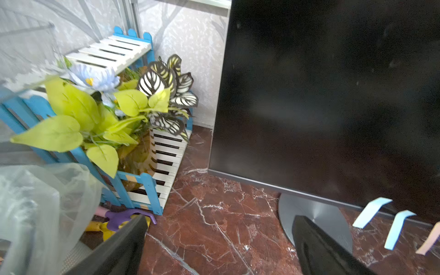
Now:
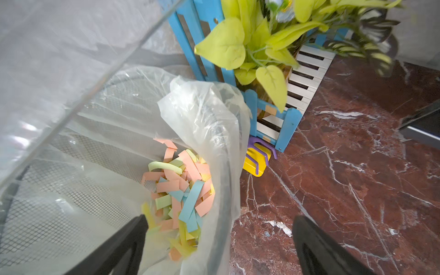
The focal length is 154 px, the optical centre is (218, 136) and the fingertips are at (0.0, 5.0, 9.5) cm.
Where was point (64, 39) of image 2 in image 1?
out of view
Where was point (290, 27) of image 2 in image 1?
[125, 119]
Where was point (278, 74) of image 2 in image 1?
[110, 150]
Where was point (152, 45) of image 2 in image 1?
out of view
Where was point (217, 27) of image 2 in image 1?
[44, 121]
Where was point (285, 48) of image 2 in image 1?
[120, 132]
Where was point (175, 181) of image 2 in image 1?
out of view
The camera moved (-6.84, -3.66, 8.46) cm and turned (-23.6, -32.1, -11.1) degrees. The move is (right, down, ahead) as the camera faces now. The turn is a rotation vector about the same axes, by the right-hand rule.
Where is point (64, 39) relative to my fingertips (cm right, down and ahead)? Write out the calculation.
Same point in image 1: out of view, so can't triangulate
Depth ≈ 15.5 cm
Right of the camera ≈ -15.6 cm
Down from the camera ≈ -9.2 cm
Offset = (right, down, depth) - fingertips = (-15.6, -9.2, 15.5) - (0.0, 5.0, 9.5) = (-15.6, -14.2, 6.0) cm
Would the fingertips close on that exact spot? no
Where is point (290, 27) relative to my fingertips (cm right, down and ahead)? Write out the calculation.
Same point in image 1: (125, 119)
Lens distortion: small
Corrected for the turn = (125, 119) rotated by (23.6, 32.1, 11.1) degrees = (227, 45)
Shift in x = 227 - 290 = -63 px
Pixels from centre = 227 - 218 = 9 px
Depth = (focal length × move right - pixels from centre × move ahead) / shift = (154 × (-6.84) - 9 × 8.46) / (-63) = (-1053.36 - 76.14) / (-63) = -1129.5 / (-63) = 17.9 cm
Right of the camera ≈ 8.3 cm
Down from the camera ≈ -11.9 cm
Offset = (right, down, depth) - fingertips = (8.3, -11.9, 17.9) - (0.0, 5.0, 9.5) = (8.3, -16.9, 8.4) cm
Would the fingertips close on that exact spot? no
